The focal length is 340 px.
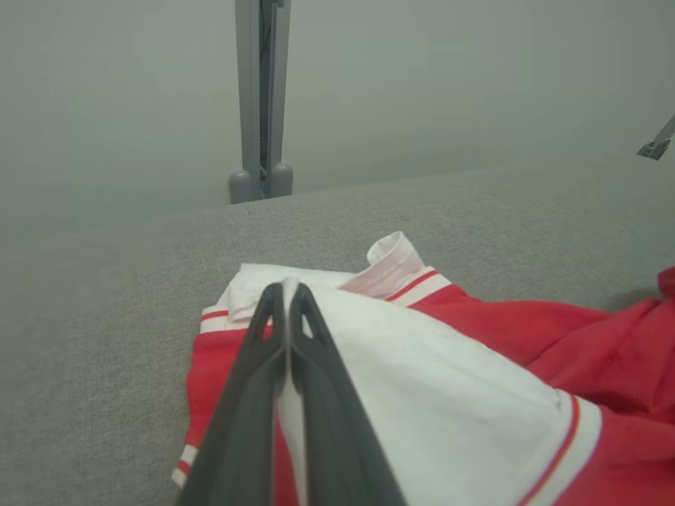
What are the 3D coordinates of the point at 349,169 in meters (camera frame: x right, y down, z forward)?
(0.019, -0.157, 0.670)

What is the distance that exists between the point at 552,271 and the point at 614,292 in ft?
0.140

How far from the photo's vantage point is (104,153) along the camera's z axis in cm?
45.8

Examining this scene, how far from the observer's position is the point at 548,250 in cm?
30.0

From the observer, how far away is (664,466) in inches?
5.92

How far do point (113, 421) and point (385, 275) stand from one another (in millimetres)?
164

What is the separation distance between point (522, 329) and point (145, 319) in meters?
0.219

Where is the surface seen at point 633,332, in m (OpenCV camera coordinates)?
(0.154, 0.042, 0.194)

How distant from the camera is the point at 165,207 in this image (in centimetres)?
55.5

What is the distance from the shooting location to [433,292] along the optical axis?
0.222 meters

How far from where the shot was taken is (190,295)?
0.715 feet

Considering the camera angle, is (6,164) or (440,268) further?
(6,164)

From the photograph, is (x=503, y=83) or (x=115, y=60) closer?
(x=115, y=60)

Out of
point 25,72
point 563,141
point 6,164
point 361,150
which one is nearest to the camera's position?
point 25,72

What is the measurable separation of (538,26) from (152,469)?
2.547ft

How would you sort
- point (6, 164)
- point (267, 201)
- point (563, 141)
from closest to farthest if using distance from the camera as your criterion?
point (267, 201) < point (6, 164) < point (563, 141)

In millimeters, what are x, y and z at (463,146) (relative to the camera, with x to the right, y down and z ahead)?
(246, -211, 732)

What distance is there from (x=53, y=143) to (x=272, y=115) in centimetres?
31.1

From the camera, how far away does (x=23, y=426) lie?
143 mm

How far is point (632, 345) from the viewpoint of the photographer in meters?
0.188

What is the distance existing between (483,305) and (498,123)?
63.0 cm

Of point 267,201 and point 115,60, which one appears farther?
point 115,60

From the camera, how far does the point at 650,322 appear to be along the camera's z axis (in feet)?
0.646
